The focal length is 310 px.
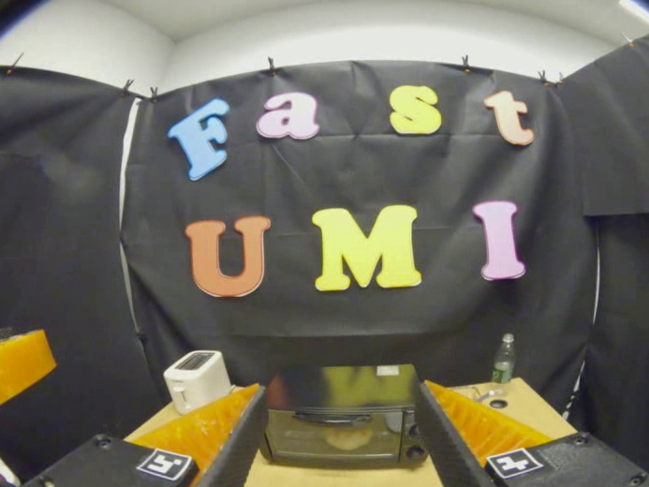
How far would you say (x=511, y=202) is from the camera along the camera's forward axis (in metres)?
0.930

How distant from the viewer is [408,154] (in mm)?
1012

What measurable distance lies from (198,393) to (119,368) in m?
0.359

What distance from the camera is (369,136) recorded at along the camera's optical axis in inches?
40.50

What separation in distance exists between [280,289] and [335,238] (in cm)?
27.1

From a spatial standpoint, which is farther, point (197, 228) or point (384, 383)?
point (197, 228)

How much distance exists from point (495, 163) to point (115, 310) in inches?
57.76

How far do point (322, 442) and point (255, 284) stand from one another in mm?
634

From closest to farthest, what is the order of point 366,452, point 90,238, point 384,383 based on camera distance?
point 366,452, point 384,383, point 90,238

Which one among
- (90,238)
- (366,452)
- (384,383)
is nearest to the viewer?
(366,452)

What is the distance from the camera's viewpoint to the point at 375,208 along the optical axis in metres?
1.018

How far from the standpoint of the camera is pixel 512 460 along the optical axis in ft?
0.172

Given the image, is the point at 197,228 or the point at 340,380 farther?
the point at 197,228

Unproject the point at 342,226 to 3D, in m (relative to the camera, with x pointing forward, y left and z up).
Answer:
(1.020, -0.060, 0.068)

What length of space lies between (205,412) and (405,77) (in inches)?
51.12

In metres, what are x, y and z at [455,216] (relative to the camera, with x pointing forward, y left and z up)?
(0.975, -0.455, 0.114)

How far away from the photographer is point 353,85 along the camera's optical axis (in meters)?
1.025

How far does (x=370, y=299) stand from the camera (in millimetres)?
979

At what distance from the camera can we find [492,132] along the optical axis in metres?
0.962

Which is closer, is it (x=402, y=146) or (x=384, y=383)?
(x=384, y=383)

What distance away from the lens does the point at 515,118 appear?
0.937 m

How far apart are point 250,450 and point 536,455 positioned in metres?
0.111

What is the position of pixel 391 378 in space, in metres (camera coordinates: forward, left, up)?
(0.585, -0.148, -0.335)
